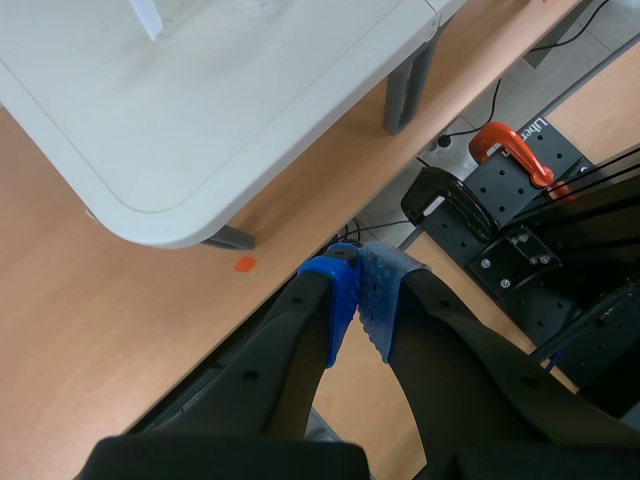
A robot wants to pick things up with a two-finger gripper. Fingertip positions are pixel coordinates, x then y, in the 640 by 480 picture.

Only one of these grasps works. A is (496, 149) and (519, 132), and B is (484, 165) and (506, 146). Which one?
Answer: A

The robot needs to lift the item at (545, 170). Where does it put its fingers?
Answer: [[509, 164], [532, 144]]

